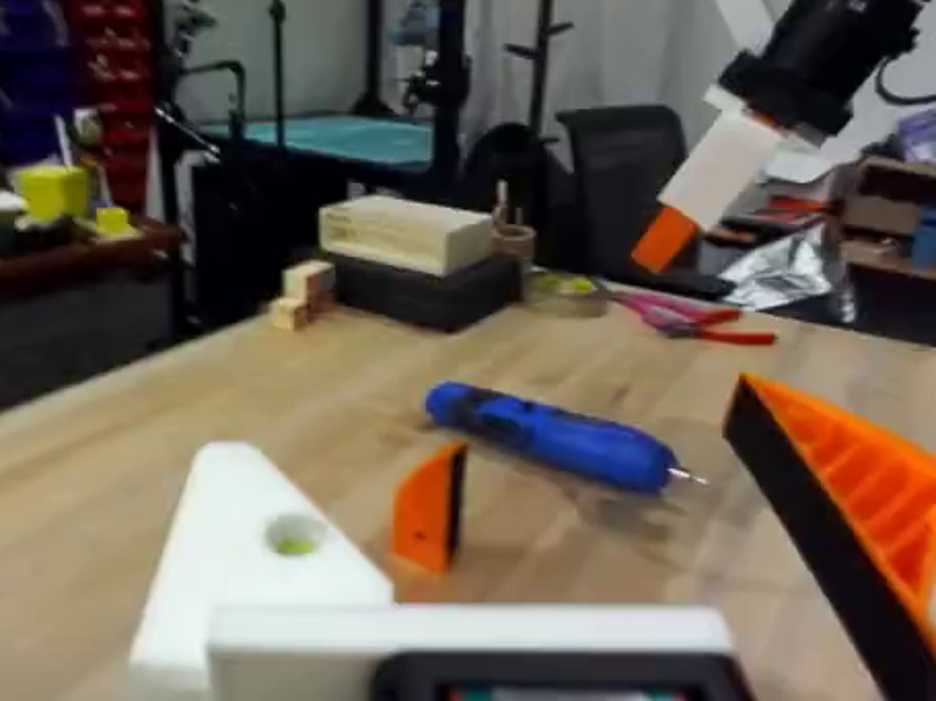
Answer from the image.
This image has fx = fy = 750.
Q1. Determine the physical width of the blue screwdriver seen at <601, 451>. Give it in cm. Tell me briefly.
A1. Best guess: 4.2 centimetres.

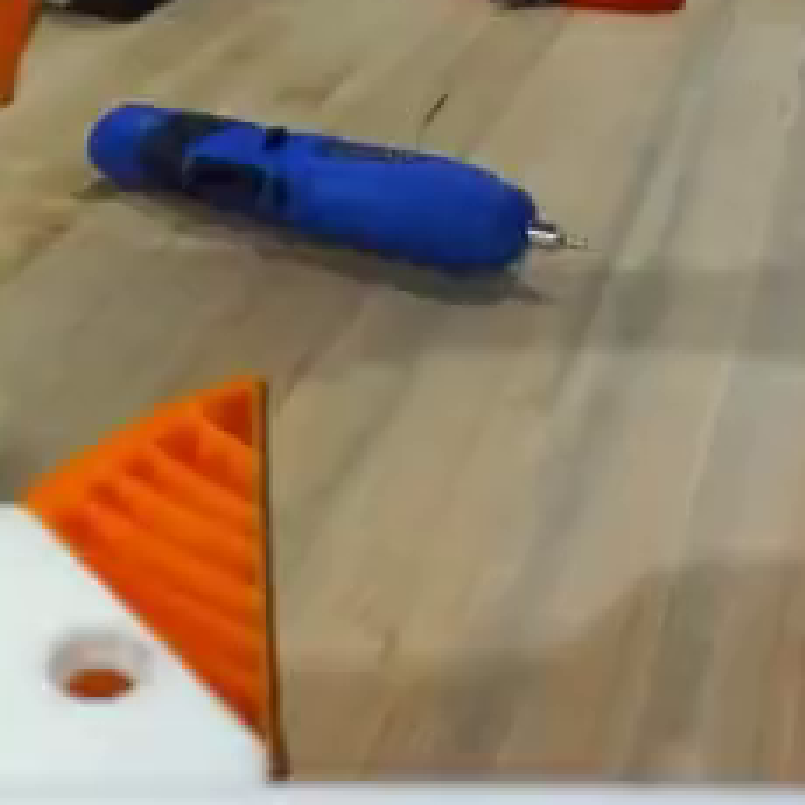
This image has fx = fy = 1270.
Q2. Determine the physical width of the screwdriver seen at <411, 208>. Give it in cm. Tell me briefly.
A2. Best guess: 4.4 centimetres.

